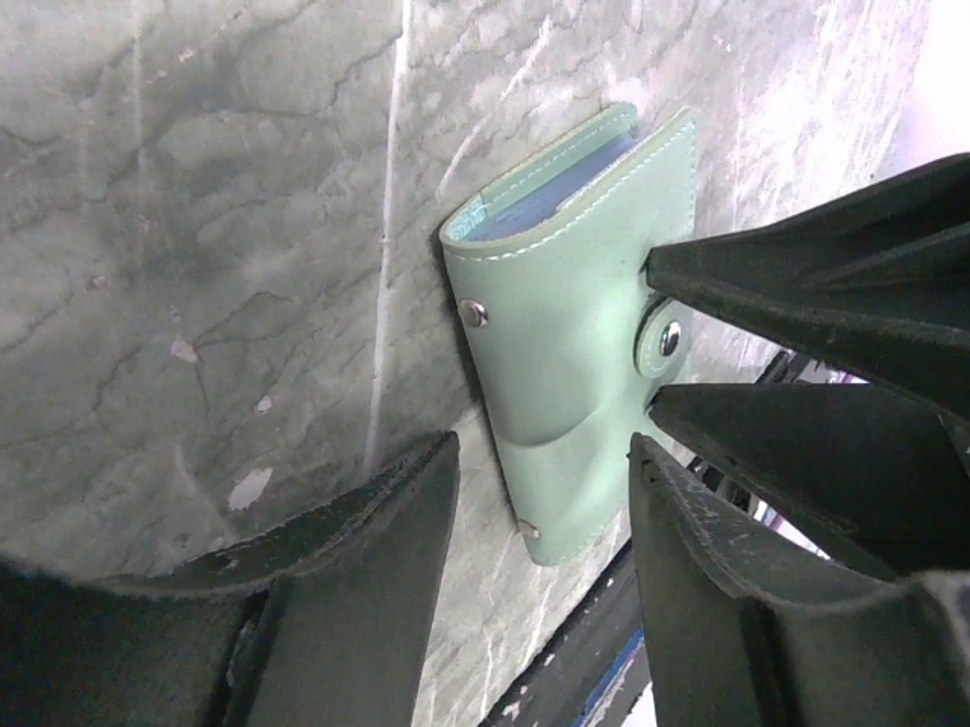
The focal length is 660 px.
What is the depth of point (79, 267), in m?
0.082
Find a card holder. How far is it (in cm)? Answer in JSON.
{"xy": [576, 336], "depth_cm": 14.3}
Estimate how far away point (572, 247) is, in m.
0.130
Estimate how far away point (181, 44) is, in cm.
8.3
